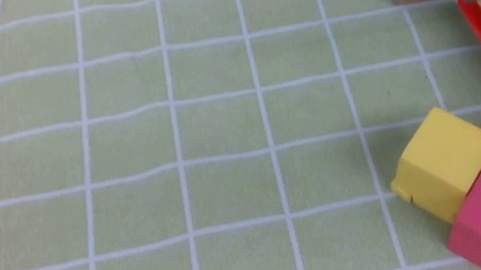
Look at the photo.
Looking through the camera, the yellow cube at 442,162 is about 34 cm away.
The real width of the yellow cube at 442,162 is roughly 3 cm.
